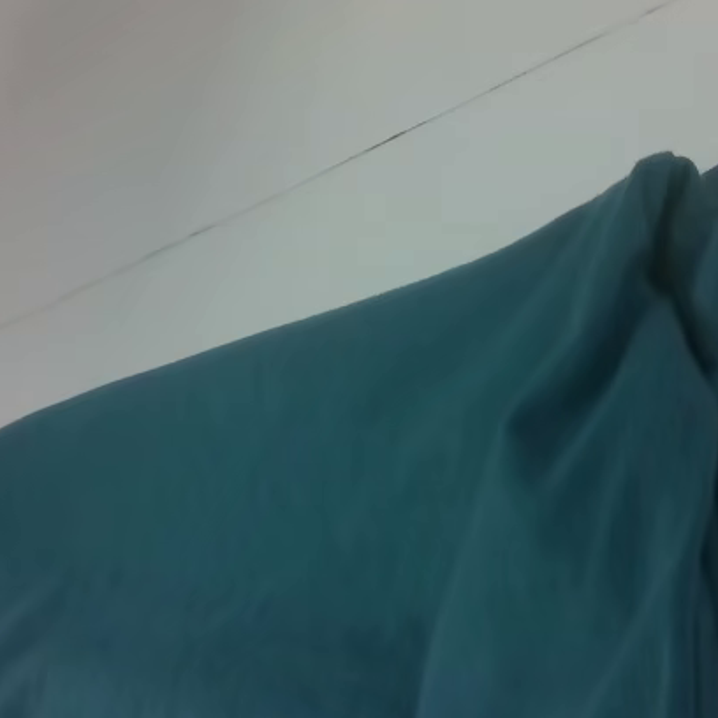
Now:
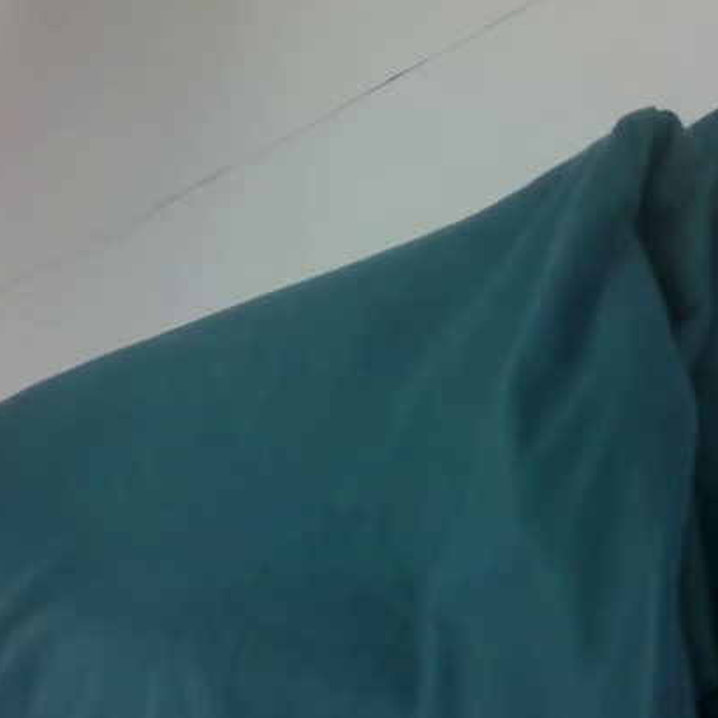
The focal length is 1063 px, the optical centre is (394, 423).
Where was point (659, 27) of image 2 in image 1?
[666, 70]
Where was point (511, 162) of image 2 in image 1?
[515, 203]
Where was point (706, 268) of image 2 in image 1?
out of view
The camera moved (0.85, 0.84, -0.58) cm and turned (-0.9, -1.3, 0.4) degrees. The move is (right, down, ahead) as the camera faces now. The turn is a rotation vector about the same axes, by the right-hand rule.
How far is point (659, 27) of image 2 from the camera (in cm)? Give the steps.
Same point in image 1: (666, 70)
Lens distortion: small
Corrected for the turn = (666, 70) rotated by (0.9, 1.3, -0.4) degrees = (691, 47)
Parallax in x = 691 - 659 = 32 px
Pixels from centre = 691 - 394 = 297 px
Depth = (focal length × move right - pixels from centre × move ahead) / parallax = (1063 × 0.85 - 297 × (-0.58)) / 32 = (903.55 - (-172.26)) / 32 = 1075.81 / 32 = 33.6 cm
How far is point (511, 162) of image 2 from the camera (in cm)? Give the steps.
Same point in image 1: (515, 203)
Lens distortion: small
Corrected for the turn = (515, 203) rotated by (0.9, 1.3, -0.4) degrees = (538, 184)
Parallax in x = 538 - 511 = 27 px
Pixels from centre = 538 - 394 = 144 px
Depth = (focal length × move right - pixels from centre × move ahead) / parallax = (1063 × 0.85 - 144 × (-0.58)) / 27 = (903.55 - (-83.52)) / 27 = 987.07 / 27 = 36.6 cm
